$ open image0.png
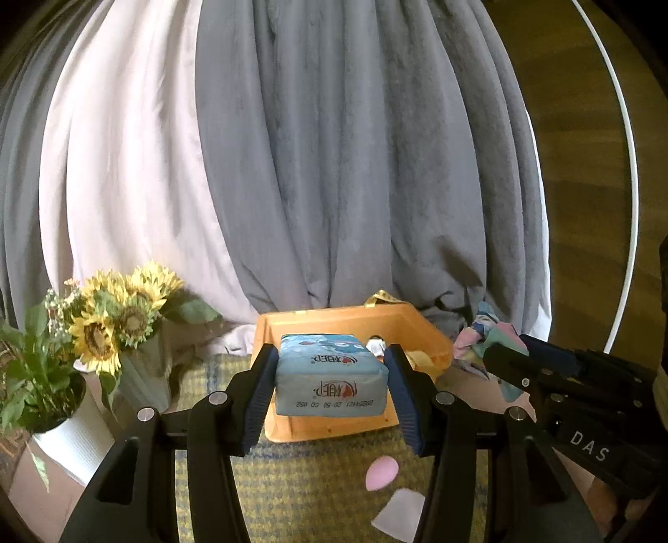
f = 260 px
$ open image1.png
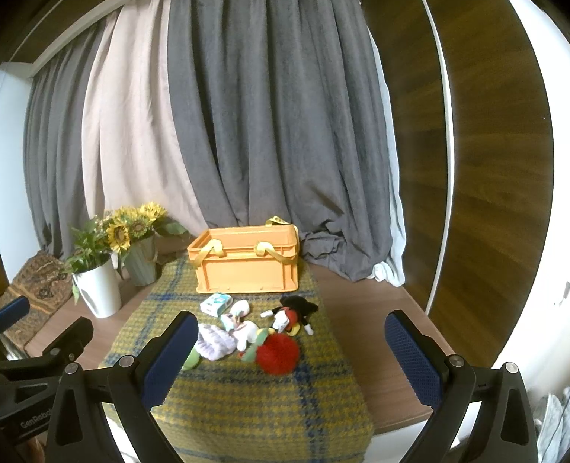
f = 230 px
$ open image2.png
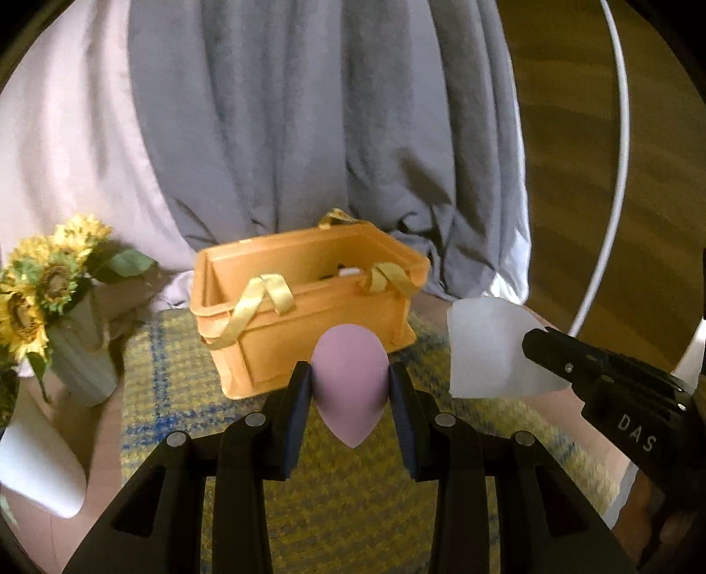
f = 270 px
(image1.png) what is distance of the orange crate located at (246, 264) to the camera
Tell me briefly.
Looks like 57.9 cm.
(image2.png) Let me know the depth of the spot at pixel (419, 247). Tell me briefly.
Somewhere near 54.5 cm.
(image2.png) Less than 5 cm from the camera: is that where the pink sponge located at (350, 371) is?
no
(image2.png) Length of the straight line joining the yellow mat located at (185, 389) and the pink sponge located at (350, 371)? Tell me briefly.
Around 31.8 cm.
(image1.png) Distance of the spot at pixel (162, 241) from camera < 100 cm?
yes
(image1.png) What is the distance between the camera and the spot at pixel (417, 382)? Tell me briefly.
6.3 cm.
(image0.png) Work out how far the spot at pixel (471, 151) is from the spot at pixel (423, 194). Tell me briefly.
Around 13.0 cm, point to point.
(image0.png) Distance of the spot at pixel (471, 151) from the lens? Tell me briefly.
The camera is 37.0 cm from the spot at pixel (471, 151).
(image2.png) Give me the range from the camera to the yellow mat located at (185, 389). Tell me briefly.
I'd estimate 31.0 cm.
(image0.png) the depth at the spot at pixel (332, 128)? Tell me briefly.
Around 41.0 cm.
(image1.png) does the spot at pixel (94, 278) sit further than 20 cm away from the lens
yes
